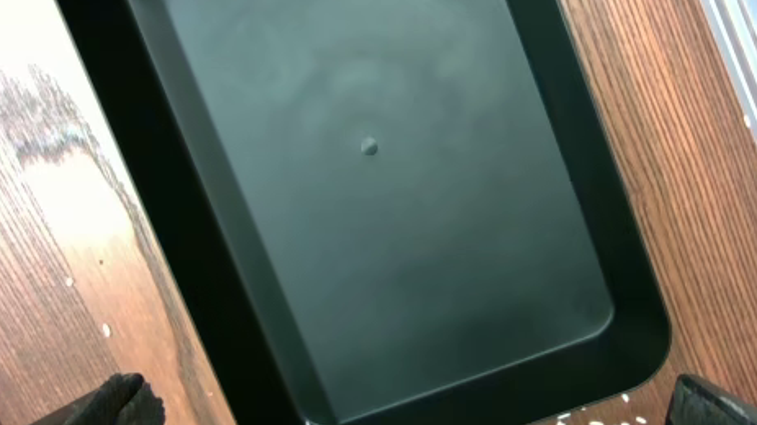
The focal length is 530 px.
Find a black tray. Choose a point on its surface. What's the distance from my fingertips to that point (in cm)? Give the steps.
Where the fingertips would meet: at (408, 403), depth ≈ 9.5 cm
Black tray: at (365, 147), depth ≈ 25.4 cm
Forward = object depth - fingertip depth = 25.4 - 9.5 = 15.9 cm
Right of the fingertips ≈ -2.2 cm
Down from the fingertips ≈ -6.6 cm
Distance = sqrt(forward^2 + right^2 + down^2) = sqrt(15.9^2 + (-2.2)^2 + (-6.6)^2) = 17.4 cm
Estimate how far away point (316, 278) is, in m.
0.262
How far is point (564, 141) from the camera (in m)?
0.245
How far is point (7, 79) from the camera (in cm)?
25.9
